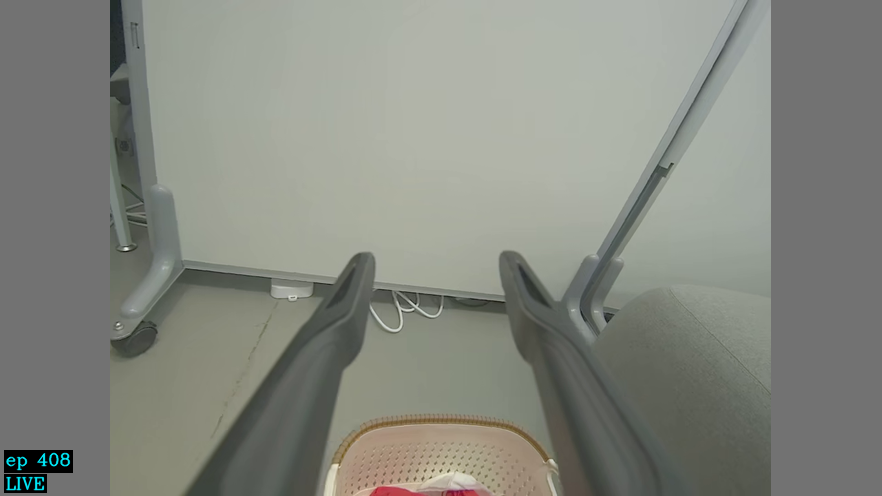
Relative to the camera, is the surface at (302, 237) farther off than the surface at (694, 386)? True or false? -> true
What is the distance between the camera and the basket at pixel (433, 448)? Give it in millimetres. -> 475 mm
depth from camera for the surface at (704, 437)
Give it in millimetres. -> 427 mm
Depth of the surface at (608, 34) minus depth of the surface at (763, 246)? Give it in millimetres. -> -319 mm
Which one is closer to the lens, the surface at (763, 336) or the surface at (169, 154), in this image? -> the surface at (763, 336)
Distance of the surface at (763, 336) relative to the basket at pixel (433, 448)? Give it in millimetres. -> 505 mm
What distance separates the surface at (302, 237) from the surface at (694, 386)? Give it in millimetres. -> 724 mm
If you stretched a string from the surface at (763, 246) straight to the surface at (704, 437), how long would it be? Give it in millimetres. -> 757 mm
